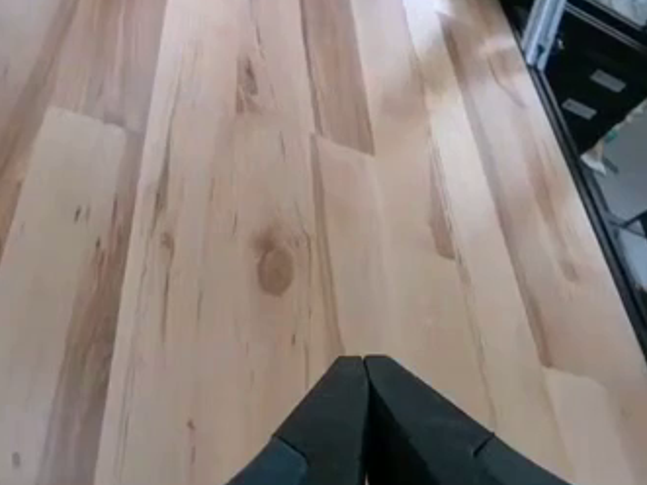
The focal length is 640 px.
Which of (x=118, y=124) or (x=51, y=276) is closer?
(x=51, y=276)

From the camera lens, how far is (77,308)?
230 millimetres

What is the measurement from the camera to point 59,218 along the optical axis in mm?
250

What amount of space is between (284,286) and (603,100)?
0.587 m

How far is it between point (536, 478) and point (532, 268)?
1.119 feet

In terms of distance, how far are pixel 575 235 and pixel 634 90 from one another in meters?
0.377

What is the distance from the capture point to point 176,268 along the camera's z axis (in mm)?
262

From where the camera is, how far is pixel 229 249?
282mm

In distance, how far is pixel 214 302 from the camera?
26.1 centimetres

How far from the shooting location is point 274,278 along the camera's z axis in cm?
28.5

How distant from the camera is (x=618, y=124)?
2.493 ft

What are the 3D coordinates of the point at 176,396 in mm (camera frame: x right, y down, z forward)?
(-54, 56, 228)

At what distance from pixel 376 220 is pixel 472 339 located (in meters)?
0.081

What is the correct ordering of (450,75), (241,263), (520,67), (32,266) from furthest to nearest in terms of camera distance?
(520,67)
(450,75)
(241,263)
(32,266)

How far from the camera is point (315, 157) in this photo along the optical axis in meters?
0.351

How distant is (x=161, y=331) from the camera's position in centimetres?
24.2

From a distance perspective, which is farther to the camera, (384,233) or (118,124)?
(384,233)

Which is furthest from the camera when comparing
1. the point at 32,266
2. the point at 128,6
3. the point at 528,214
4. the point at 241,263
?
the point at 528,214

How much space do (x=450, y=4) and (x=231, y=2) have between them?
24.5 cm

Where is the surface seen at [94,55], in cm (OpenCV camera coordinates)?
(-11.3, -9.2, 31.4)

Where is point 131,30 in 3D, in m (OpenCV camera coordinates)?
(-0.102, -0.112, 0.340)

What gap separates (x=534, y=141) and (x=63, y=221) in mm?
364
